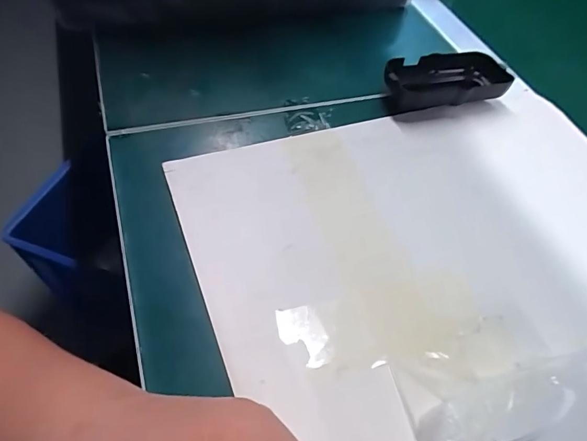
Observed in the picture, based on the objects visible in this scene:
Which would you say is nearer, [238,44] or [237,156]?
[237,156]

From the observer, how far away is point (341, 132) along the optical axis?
0.33m

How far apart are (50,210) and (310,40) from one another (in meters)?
0.74

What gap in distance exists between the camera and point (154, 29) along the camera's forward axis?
409 mm

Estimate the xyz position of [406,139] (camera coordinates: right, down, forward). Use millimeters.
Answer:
(92, -66, 333)

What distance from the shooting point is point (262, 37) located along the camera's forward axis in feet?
1.47

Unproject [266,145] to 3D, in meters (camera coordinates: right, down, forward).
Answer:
(-0.021, -0.057, 0.312)

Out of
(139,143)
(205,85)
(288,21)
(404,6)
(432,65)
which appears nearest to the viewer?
(139,143)

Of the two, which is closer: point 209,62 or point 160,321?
point 160,321

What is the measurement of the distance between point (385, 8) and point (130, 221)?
0.38 metres

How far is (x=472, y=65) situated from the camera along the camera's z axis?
374mm

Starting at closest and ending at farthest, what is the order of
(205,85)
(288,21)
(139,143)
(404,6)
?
(139,143) < (288,21) < (404,6) < (205,85)

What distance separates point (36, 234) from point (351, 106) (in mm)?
855

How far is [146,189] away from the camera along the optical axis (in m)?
0.28

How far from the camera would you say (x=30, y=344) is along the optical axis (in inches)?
9.05

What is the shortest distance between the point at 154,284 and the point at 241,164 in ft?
0.35

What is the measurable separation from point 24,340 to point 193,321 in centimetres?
9.9

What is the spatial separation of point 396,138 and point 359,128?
0.03 meters

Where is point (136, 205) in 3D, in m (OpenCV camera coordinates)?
(-0.103, -0.010, 0.268)

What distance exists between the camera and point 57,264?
29.84 inches

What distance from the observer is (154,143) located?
0.30 meters

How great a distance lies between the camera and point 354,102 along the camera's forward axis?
1.155 ft
